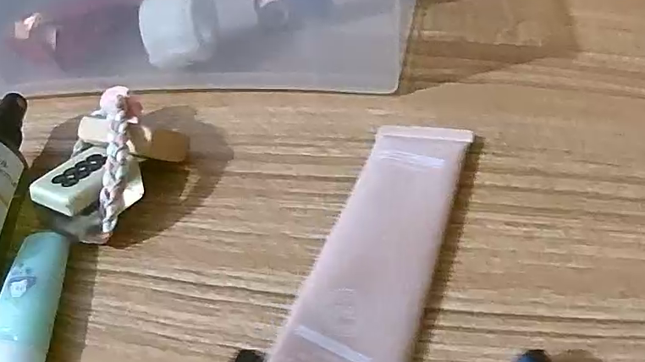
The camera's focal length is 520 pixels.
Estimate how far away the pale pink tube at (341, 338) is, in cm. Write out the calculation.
Actual span ~ 3.2 cm
Opposite edges: (285, 322), (408, 357)
Apparent span = sqrt((408 - 285)**2 + (357 - 322)**2) = 128 px
Depth = focal length * actual span / apparent span = 520 * 3.2 / 128 = 13.0 cm
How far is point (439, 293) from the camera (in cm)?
14.3
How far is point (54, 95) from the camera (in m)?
0.221
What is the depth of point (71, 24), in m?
0.183
